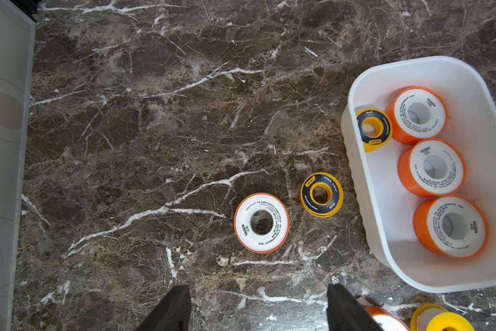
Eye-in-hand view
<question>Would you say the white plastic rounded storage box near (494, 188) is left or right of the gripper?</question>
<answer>From what I can see, right.</answer>
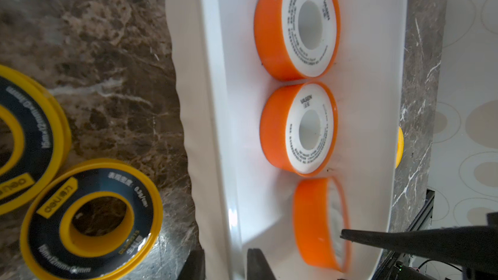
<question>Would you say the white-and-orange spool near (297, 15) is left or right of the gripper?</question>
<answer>From what I can see, right.</answer>
